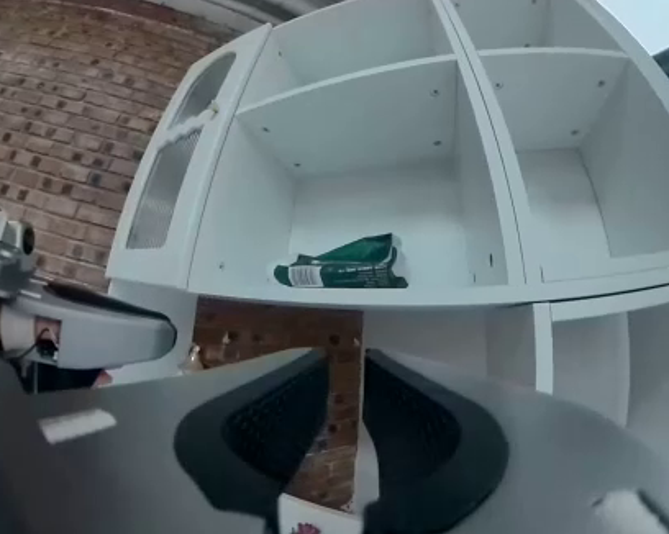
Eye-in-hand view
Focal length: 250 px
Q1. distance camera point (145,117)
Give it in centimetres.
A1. Roughly 67.6 cm

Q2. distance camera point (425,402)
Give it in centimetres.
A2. Roughly 6.7 cm

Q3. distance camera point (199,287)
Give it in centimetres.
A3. Roughly 33.8 cm

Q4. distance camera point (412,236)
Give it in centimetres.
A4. Roughly 45.8 cm

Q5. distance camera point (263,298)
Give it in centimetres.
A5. Roughly 27.8 cm

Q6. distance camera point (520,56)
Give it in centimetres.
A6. Roughly 20.5 cm

